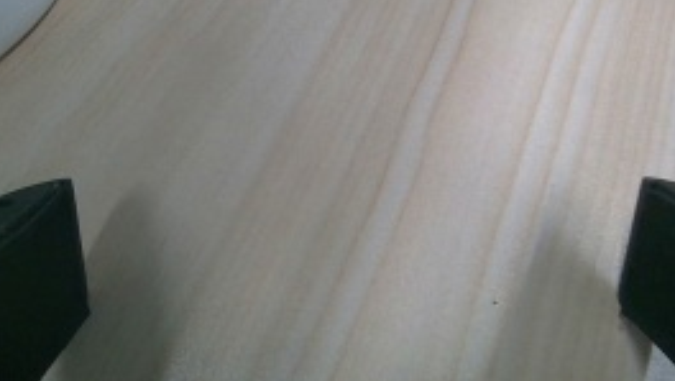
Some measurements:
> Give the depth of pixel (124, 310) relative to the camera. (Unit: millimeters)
About 94mm.
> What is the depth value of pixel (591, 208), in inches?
Roughly 4.3in.
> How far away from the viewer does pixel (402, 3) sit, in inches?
It's 5.1in away.
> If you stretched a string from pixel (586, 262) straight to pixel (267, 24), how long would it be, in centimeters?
The distance is about 8.1cm.
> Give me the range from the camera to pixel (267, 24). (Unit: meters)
About 0.123m.
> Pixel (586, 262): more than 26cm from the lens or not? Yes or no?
no
